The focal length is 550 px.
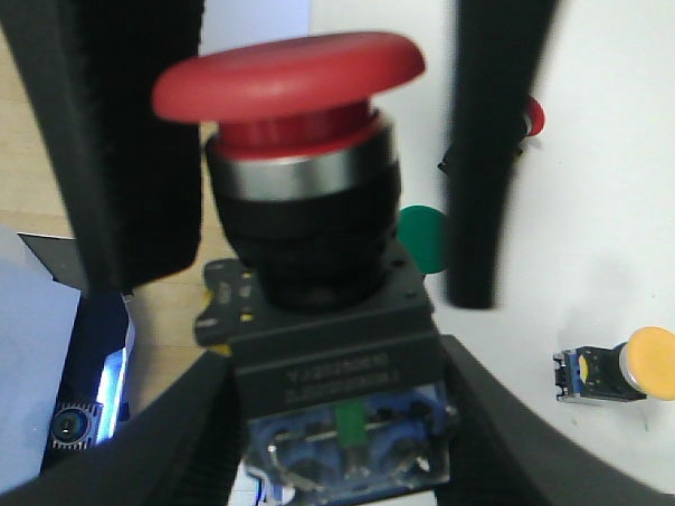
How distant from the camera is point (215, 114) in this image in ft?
0.232

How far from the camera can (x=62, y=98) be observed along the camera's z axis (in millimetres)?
75

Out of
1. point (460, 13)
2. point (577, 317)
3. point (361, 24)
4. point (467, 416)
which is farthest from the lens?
point (361, 24)

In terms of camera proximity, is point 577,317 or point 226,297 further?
point 577,317

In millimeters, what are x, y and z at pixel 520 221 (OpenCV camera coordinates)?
(135, -23, 407)

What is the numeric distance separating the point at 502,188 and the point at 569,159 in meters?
0.407

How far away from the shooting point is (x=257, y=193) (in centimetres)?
8.1

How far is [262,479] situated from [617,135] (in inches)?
18.37

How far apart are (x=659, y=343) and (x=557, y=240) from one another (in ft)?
0.383

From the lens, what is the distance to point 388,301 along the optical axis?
94 mm

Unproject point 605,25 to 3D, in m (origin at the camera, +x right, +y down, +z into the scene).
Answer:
(0.240, -0.205, 0.494)

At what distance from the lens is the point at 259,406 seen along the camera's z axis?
8.7 centimetres

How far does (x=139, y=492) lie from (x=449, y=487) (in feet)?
0.113

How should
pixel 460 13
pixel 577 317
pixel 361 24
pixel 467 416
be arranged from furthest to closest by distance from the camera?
pixel 361 24 → pixel 577 317 → pixel 467 416 → pixel 460 13

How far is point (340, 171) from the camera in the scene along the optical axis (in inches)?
3.13

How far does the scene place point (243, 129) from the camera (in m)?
0.078

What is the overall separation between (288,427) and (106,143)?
0.180ft

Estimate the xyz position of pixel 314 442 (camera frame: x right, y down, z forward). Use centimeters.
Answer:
(-0.4, 3.3, 9.8)

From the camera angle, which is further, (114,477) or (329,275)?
(329,275)

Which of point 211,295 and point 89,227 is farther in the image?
point 211,295

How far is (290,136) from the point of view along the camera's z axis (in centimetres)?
7.7

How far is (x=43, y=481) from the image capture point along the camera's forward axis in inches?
2.49

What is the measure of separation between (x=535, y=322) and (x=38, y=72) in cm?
36.1
